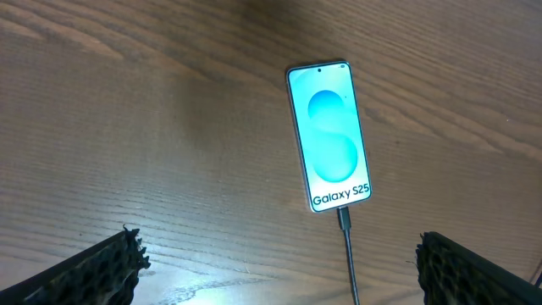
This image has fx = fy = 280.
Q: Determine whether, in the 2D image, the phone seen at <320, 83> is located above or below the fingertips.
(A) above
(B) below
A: A
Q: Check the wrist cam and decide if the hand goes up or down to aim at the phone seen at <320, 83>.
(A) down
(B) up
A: B
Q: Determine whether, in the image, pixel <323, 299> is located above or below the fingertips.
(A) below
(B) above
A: A
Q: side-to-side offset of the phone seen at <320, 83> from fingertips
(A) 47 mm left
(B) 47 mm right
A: B
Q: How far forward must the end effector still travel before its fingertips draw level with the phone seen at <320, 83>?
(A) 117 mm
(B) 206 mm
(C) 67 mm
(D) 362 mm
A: B
